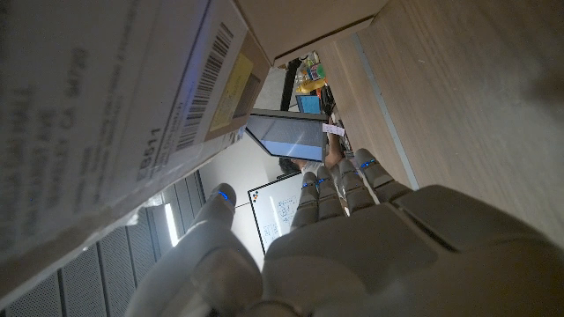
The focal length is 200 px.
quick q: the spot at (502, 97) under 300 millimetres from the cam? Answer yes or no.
Yes.

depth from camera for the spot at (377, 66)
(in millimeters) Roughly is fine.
Approximately 254 millimetres.

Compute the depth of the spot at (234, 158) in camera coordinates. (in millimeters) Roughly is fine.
Maybe 2339 millimetres.

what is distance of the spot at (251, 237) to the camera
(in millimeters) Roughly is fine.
I'd say 2185 millimetres.

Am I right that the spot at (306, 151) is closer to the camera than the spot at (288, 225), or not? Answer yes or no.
Yes.

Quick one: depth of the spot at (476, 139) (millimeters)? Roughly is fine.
144 millimetres or so.

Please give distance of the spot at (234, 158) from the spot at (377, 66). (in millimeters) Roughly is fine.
Close to 2199 millimetres.

